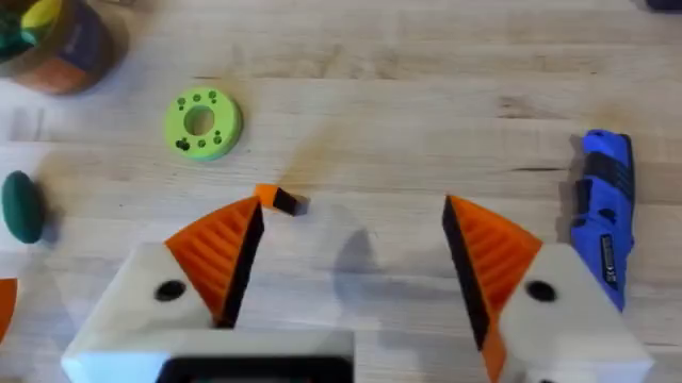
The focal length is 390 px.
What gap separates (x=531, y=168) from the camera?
0.425m

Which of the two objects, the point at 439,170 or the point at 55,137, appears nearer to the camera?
the point at 439,170

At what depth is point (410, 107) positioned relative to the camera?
17.80 inches

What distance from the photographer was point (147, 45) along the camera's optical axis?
0.505 meters

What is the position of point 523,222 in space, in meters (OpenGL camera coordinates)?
(0.190, -0.040, -0.416)

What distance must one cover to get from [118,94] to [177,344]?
0.468 meters

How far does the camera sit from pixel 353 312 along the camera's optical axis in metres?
0.415

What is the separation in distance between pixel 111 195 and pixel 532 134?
494 millimetres

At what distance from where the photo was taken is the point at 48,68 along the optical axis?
1.417 ft

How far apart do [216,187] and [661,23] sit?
0.541 m

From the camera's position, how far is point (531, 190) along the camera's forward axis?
1.379 feet

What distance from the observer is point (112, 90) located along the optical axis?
497 millimetres

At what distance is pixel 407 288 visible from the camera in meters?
0.414

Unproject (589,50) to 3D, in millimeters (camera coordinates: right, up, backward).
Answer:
(278, 155, -444)

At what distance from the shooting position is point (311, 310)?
41.9 centimetres

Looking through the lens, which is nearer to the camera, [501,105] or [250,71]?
[501,105]

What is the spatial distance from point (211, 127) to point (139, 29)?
180 mm

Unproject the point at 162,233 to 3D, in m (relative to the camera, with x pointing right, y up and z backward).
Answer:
(-0.213, -0.056, -0.453)

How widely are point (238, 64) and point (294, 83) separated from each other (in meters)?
0.078

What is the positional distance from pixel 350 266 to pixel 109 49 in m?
0.407

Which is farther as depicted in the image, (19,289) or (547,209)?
(19,289)
